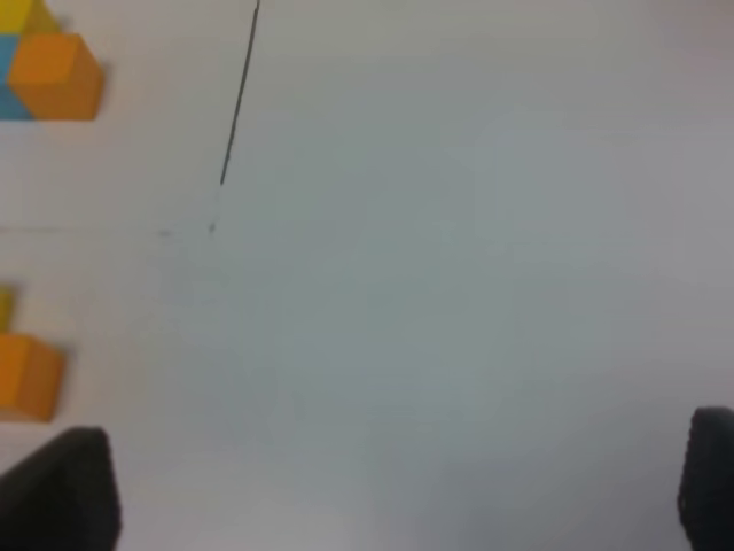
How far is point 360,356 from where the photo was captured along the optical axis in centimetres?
38.7

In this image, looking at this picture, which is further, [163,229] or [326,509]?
[163,229]

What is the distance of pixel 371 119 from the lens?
455 millimetres

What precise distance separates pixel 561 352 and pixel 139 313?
241 millimetres

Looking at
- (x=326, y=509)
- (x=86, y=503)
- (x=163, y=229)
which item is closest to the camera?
(x=86, y=503)

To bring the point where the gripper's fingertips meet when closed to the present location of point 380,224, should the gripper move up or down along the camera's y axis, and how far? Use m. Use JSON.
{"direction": "up", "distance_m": 0.065}

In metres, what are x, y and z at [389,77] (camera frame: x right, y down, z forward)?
(0.017, -0.137, 0.468)

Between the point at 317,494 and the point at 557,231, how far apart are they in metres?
0.205

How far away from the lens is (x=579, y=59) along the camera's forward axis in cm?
46.7

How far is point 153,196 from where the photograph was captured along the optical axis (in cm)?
43.8

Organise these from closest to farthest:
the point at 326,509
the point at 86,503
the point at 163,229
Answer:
the point at 86,503 → the point at 326,509 → the point at 163,229

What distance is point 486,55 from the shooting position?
472 millimetres

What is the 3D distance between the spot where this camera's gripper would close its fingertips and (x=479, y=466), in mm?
253

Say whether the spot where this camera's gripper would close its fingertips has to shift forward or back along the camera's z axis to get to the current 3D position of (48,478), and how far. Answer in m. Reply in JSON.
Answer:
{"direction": "back", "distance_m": 0.022}

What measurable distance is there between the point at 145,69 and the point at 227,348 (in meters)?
0.217

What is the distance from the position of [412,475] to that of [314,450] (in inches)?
2.07

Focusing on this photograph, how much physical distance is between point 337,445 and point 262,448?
0.132 feet

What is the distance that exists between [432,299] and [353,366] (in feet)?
0.199

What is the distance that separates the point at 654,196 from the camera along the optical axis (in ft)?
1.378

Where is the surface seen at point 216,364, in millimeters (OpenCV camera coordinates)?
(-83, 47, 389)

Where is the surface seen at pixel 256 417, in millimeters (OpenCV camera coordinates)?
(-59, 74, 375)

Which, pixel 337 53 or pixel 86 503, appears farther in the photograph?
pixel 337 53

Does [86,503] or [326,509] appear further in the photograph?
[326,509]

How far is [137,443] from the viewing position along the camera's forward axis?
1.222ft

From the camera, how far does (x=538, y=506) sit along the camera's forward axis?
349 mm

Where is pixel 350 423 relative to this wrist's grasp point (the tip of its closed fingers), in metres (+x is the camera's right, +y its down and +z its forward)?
(-0.012, 0.046, 0.251)

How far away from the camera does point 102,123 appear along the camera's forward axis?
1.520 feet
